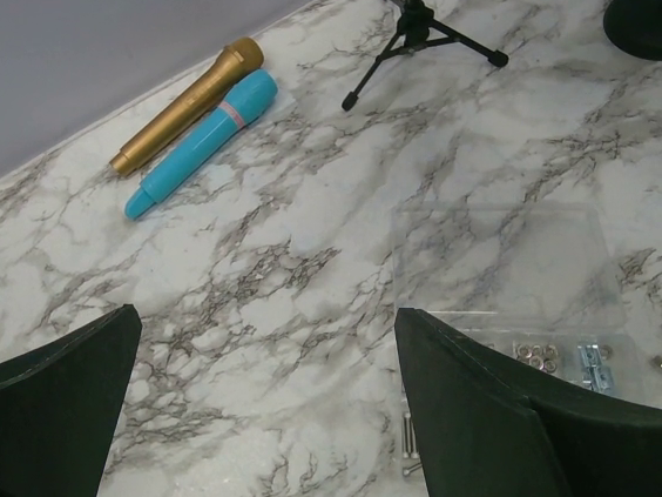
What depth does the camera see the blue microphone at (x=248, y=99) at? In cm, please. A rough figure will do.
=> 54 centimeters.
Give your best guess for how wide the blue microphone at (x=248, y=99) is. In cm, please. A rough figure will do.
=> 3 centimeters.
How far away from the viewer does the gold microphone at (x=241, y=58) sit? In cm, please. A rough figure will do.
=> 55 centimeters.
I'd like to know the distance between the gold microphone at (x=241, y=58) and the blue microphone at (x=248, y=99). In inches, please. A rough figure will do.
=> 2 inches.
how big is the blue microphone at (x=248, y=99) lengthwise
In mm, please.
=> 234 millimeters.
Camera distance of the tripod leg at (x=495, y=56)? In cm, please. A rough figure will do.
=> 54 centimeters.
